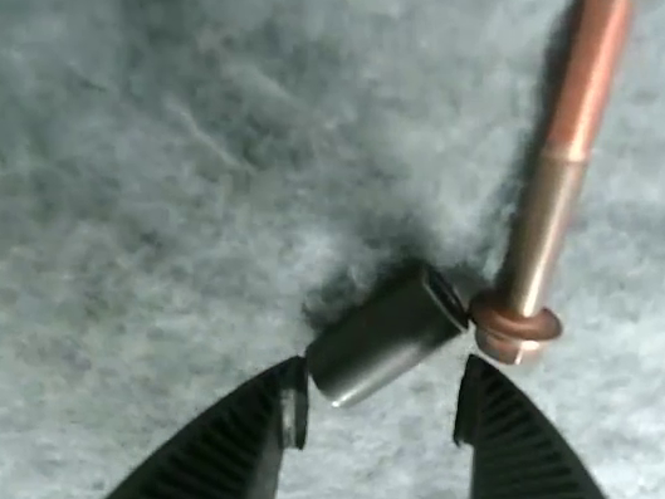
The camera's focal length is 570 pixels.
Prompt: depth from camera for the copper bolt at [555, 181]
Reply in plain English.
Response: The copper bolt at [555, 181] sits 10.9 centimeters from the camera.

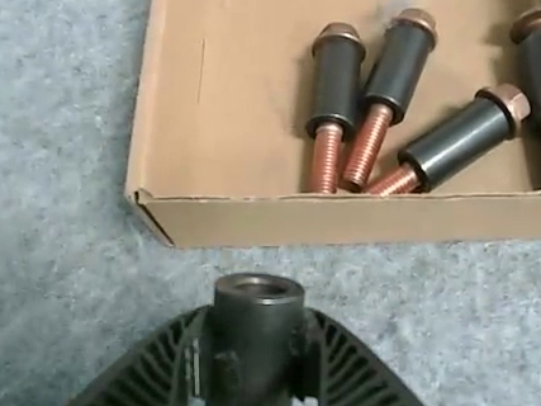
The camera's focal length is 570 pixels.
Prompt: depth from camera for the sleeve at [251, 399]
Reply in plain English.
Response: The sleeve at [251, 399] sits 11.4 centimeters from the camera.

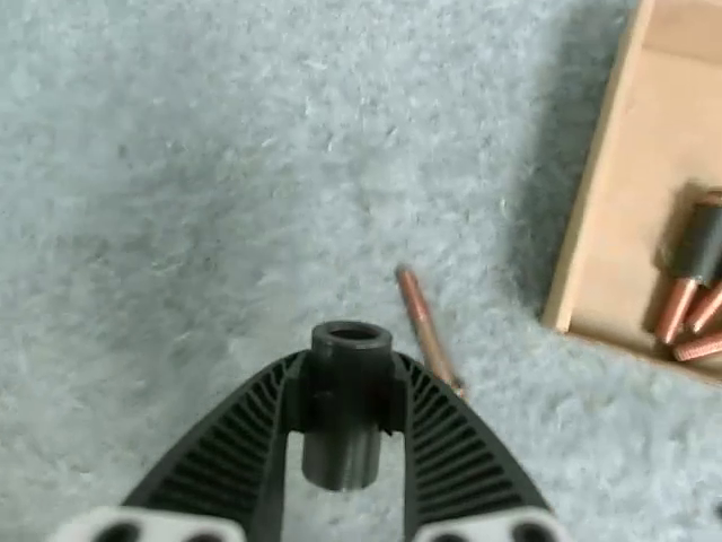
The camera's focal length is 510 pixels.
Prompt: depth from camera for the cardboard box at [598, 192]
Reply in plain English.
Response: The cardboard box at [598, 192] sits 22.3 centimeters from the camera.

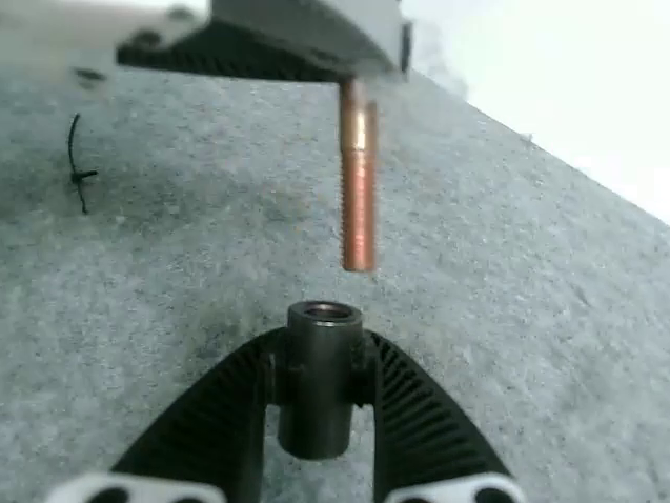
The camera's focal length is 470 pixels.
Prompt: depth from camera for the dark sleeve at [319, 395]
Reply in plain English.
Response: The dark sleeve at [319, 395] sits 11.5 centimeters from the camera.

